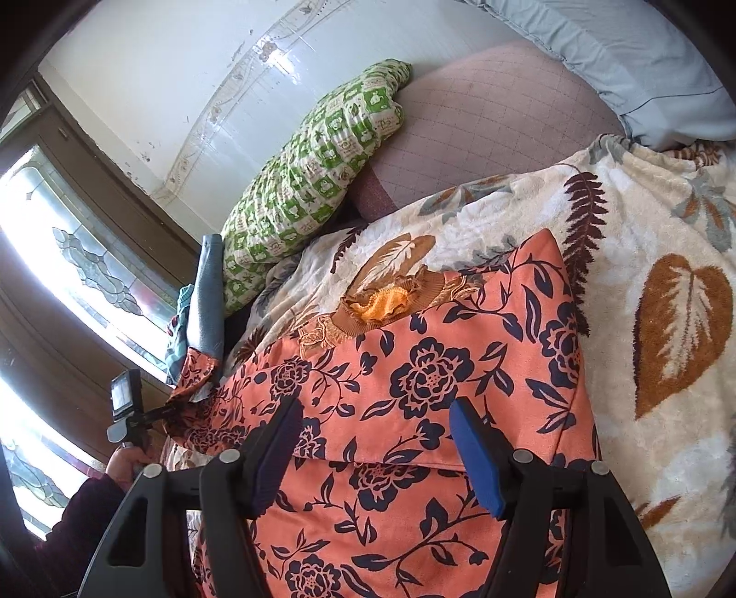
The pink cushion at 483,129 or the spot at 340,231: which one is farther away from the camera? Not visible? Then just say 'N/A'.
spot at 340,231
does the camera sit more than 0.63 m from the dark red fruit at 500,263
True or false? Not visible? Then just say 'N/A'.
N/A
